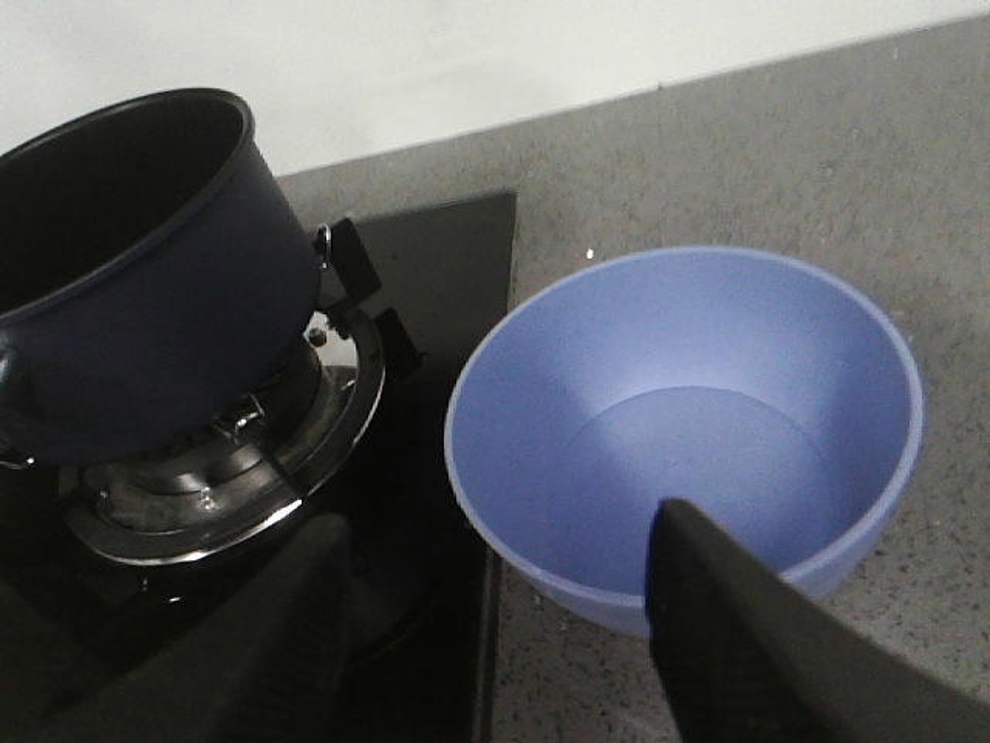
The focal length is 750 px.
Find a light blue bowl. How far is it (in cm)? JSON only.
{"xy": [730, 380], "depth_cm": 31.1}
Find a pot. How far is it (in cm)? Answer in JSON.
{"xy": [160, 270], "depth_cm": 26.6}
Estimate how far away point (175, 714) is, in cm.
6.6
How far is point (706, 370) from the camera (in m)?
0.316
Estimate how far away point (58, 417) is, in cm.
27.6
